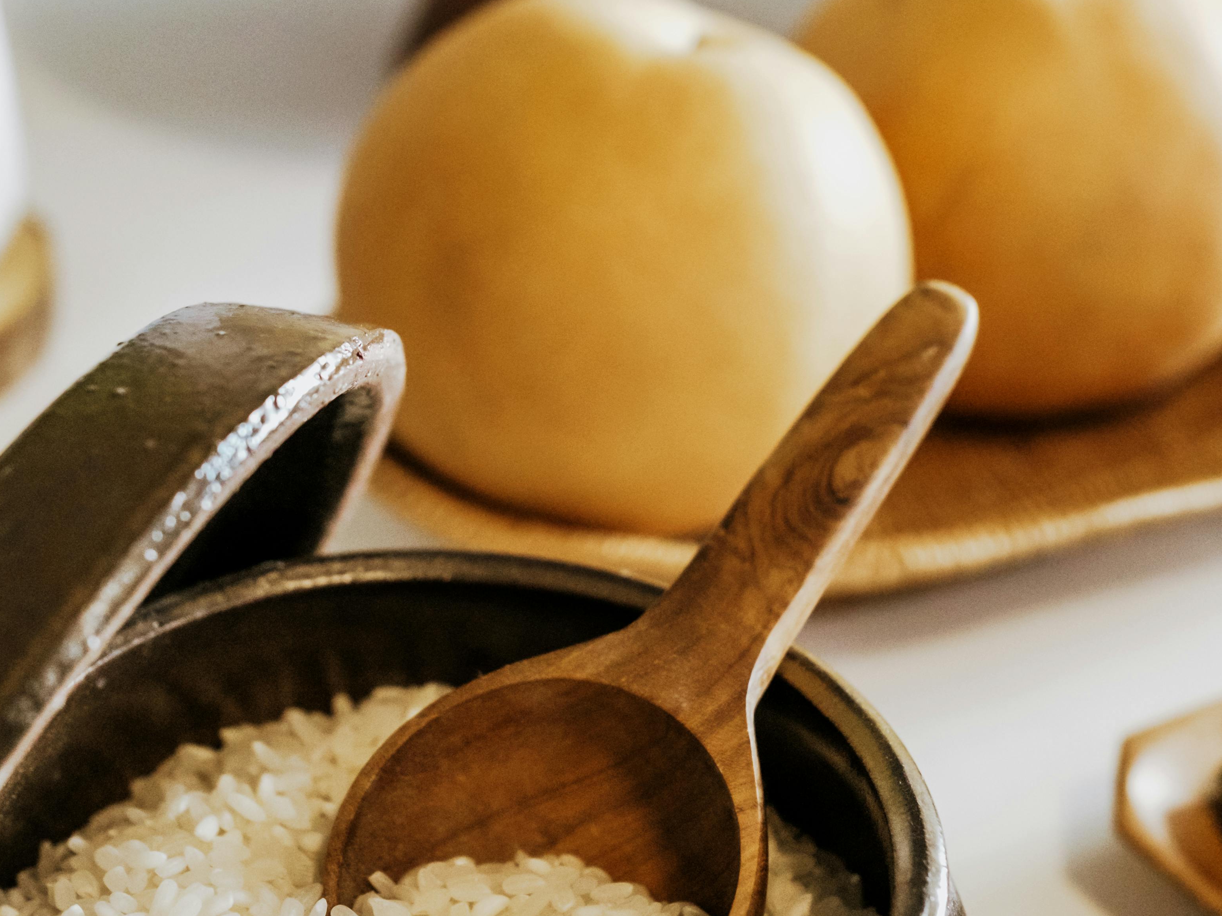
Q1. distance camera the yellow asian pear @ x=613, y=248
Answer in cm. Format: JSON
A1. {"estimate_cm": 55.1}

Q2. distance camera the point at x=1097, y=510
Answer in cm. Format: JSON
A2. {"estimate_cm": 59.2}

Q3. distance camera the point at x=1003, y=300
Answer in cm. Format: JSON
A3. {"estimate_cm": 60.7}

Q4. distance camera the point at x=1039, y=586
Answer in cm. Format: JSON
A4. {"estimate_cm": 61.5}

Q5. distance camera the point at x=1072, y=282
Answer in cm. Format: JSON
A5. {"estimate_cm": 60.3}

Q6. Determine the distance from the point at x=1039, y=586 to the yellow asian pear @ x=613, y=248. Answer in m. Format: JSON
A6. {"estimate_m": 0.128}

